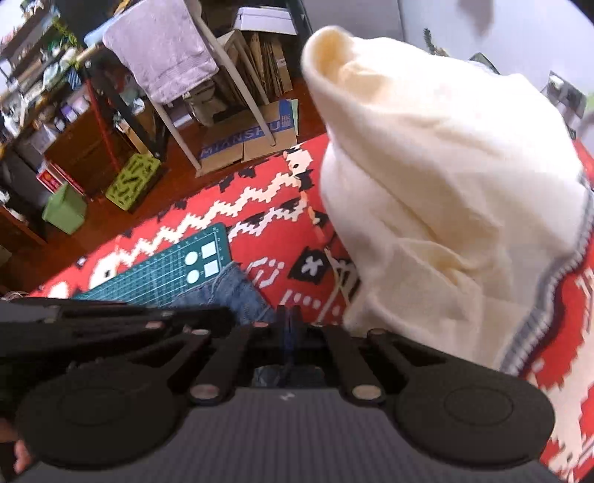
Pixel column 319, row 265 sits eighteen centimetres from the camera.
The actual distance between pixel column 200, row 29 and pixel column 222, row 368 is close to ninety-three centimetres.
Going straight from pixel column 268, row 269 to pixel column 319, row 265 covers four centimetres.
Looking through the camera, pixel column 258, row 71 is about one hundred sixteen centimetres away.
